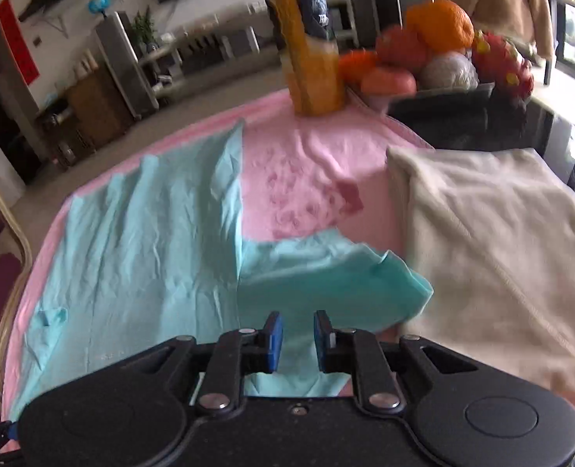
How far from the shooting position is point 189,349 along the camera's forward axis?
0.080 meters

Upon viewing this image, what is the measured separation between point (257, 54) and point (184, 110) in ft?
2.226

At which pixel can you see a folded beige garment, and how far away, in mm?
[489,245], 175 mm

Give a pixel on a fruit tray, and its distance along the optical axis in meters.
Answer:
[443,101], 0.356 meters

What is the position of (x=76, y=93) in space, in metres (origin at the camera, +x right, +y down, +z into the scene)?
(-1.638, -1.102, 1.588)

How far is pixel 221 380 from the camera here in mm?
62

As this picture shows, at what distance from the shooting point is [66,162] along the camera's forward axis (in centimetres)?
197.0

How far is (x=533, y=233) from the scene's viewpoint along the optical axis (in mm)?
169

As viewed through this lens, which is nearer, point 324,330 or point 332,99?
point 324,330

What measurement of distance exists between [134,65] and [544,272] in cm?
248.1

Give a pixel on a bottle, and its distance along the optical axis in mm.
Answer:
[314,58], 357 mm

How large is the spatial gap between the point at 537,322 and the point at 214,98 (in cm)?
212.5

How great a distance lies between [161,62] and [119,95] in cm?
42.7

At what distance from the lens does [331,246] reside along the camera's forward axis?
222 millimetres

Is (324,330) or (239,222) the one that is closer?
(324,330)

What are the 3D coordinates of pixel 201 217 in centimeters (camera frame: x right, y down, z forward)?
(-9.9, -1.9, 32.4)

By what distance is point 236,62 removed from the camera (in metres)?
1.889

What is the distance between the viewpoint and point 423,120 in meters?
0.380

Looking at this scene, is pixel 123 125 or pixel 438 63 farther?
pixel 123 125

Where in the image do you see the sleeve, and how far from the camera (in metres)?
[334, 276], 0.205 metres

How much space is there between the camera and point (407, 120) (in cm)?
37.8
